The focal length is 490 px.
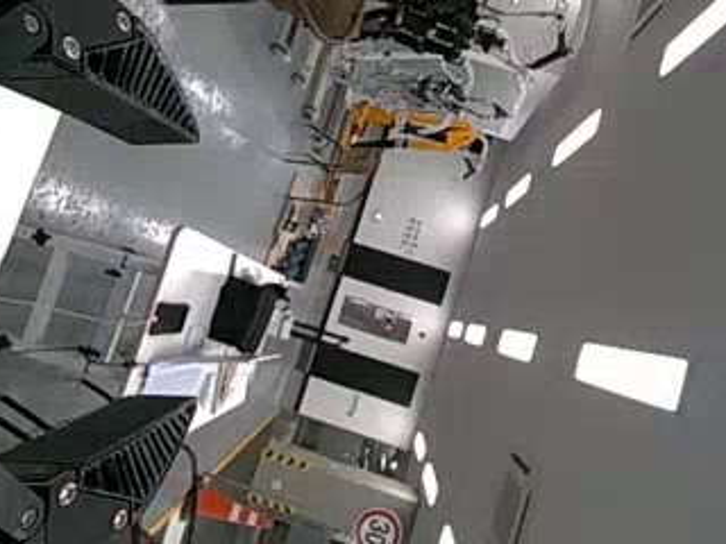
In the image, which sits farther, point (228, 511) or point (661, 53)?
point (228, 511)

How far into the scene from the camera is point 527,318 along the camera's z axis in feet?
16.352

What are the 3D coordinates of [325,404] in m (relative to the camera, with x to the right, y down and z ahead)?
(-0.685, 2.447, 9.065)

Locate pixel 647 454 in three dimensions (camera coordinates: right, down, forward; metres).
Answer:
(1.457, 0.937, 2.467)

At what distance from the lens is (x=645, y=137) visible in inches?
141.91

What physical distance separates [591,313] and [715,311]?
133.2cm

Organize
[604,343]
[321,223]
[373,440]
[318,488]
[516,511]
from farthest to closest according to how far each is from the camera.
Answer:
[373,440]
[318,488]
[321,223]
[516,511]
[604,343]

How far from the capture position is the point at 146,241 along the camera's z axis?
92.96 inches

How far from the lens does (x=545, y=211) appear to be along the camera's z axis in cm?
550.2

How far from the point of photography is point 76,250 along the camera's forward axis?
1.234 metres

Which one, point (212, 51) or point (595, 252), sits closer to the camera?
point (212, 51)

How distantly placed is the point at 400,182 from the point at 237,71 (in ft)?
20.593

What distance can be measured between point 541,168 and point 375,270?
3.702 metres

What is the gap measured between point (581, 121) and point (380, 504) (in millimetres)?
5973

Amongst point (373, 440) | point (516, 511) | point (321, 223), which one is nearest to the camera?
point (516, 511)

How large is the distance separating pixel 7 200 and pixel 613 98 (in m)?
5.044

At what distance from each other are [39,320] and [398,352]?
810.4cm

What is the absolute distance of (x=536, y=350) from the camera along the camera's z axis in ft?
14.715

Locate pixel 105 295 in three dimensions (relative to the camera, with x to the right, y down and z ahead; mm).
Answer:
(-1128, 105, 2167)

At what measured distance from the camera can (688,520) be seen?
2.050 metres

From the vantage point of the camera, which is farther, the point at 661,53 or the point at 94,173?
the point at 661,53

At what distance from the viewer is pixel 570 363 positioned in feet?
12.122

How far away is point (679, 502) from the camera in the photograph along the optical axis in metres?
2.139
